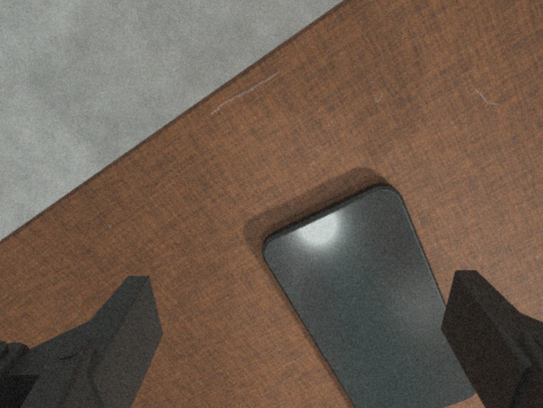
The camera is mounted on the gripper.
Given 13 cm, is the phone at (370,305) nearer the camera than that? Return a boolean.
False
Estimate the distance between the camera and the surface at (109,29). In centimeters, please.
It's 81.2 cm away.
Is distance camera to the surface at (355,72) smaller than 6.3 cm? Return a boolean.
False
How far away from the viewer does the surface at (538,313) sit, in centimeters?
Estimated at 18.6 cm.
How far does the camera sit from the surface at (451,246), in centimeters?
About 17.3 cm from the camera.
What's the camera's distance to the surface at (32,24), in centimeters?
Close to 81.6 cm.
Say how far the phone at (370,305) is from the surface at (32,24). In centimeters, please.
Straight line: 100.3 cm.
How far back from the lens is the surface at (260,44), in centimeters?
Somewhere near 81.0 cm.
